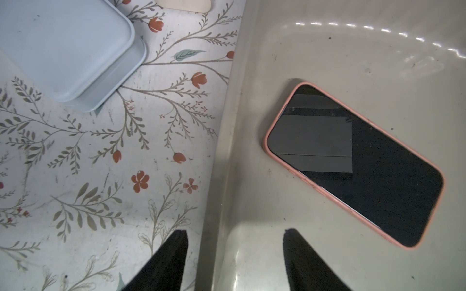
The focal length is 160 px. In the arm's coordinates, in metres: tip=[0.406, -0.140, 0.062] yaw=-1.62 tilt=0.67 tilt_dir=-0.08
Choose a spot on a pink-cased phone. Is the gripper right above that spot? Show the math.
Pink-cased phone: pixel (295, 172)
Where the gripper would land: (231, 219)
Offset right in the image ≈ 0.053 m
Offset up in the image ≈ 0.037 m
Image right, in the arm's axes = (cos(yaw), sin(yaw)) = (cos(-1.62), sin(-1.62)) = (-0.049, -0.999)
Image up, in the arm's axes = (-sin(yaw), cos(yaw)) = (0.999, -0.049)
Move = offset right × image right + offset up × image up = 0.053 × (-0.049, -0.999) + 0.037 × (0.999, -0.049) = (0.034, -0.055) m
New position = tip + move = (0.406, -0.140) + (0.034, -0.055) = (0.440, -0.195) m
Length of the move = √(0.034² + (-0.055)²) = 0.065 m
Lined up (within 0.02 m)? 0.065 ≥ 0.02, so no
